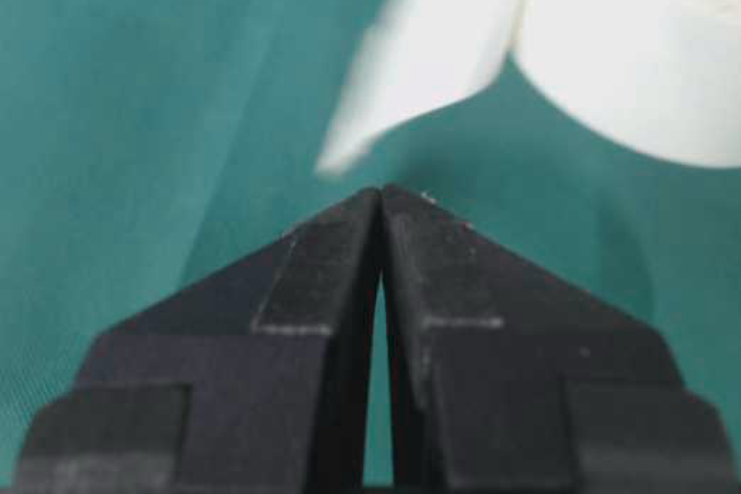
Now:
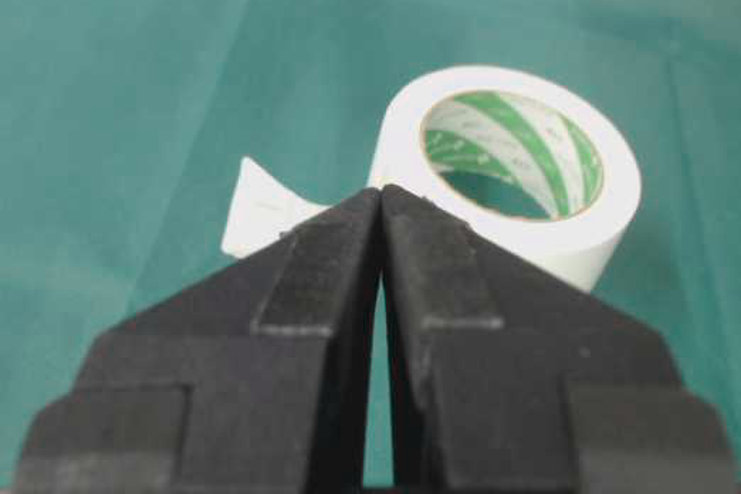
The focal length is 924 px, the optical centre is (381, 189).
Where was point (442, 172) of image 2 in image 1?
hidden
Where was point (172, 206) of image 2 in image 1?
hidden
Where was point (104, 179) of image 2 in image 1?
[69, 312]
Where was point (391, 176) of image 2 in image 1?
hidden
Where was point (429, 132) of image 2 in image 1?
hidden
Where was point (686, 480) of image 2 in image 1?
on the gripper
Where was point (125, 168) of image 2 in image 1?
[98, 293]
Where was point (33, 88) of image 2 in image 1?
out of view
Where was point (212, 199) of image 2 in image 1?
hidden
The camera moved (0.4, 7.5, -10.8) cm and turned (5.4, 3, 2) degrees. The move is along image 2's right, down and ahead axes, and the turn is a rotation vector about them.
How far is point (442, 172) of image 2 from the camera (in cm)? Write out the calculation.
Same point in image 1: hidden, so can't triangulate
Depth ≈ 43.9 cm
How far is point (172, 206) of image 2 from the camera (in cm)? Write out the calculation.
Same point in image 1: hidden, so can't triangulate
Depth ≈ 39.0 cm
